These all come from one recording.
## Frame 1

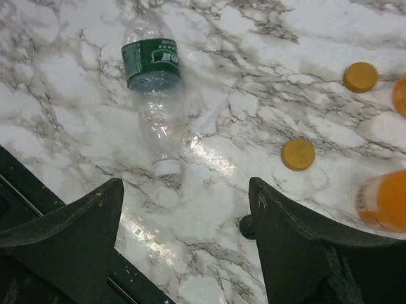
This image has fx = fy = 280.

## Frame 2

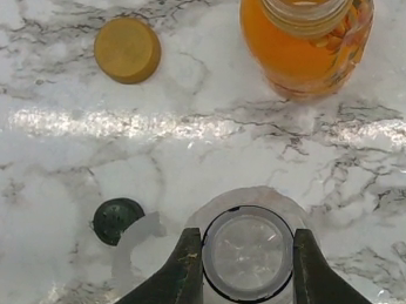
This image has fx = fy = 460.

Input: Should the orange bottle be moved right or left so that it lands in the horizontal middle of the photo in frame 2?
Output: left
